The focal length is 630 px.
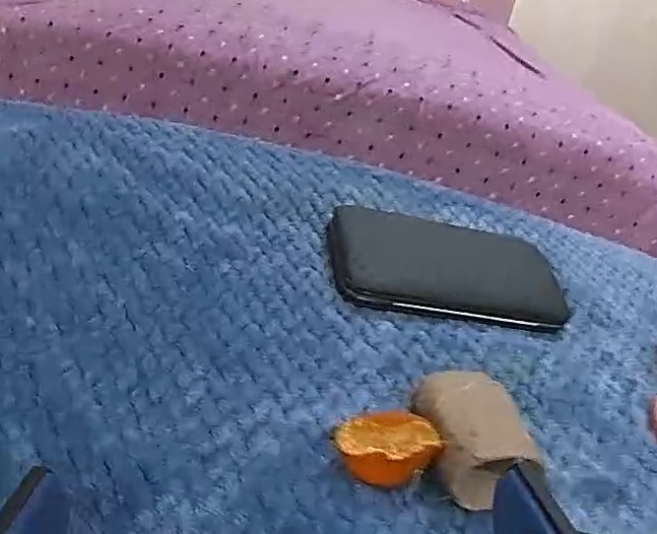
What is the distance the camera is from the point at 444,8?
2179 mm

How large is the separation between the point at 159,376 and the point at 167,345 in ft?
0.067

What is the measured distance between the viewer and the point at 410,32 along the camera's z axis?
1.289 metres

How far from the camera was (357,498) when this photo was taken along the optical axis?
0.231 metres

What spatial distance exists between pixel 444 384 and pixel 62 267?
19.0 centimetres

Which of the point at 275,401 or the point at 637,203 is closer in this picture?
the point at 275,401

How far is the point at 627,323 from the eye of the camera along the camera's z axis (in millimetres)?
407

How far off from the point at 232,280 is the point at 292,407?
0.086 meters

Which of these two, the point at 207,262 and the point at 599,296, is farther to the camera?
the point at 599,296

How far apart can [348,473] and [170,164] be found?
0.780ft

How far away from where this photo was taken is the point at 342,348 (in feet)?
1.008

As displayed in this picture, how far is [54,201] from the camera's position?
330mm

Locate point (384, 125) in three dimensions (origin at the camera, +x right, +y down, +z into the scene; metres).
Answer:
(0.090, -0.224, 0.975)

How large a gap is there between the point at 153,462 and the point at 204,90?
2.650 ft

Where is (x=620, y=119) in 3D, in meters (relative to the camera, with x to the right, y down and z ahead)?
(0.635, -0.326, 1.233)

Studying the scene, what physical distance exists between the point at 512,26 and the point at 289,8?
4.308 feet

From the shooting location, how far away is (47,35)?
87.2 cm

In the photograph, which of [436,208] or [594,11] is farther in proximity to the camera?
[594,11]

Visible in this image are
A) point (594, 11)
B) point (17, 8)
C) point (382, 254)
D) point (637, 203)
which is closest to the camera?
point (382, 254)

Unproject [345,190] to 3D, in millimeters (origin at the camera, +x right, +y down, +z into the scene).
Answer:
(12, -52, 426)

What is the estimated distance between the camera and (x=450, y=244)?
1.288 ft

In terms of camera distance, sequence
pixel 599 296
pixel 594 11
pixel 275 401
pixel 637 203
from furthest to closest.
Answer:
pixel 594 11
pixel 637 203
pixel 599 296
pixel 275 401

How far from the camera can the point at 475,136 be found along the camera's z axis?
0.988 m
